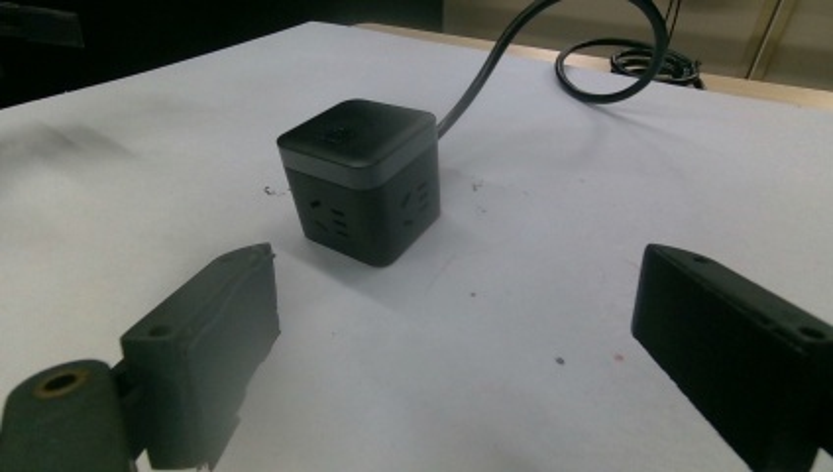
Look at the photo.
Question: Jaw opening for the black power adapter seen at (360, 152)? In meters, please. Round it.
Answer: 0.07 m

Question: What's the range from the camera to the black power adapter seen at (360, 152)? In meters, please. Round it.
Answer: 0.18 m

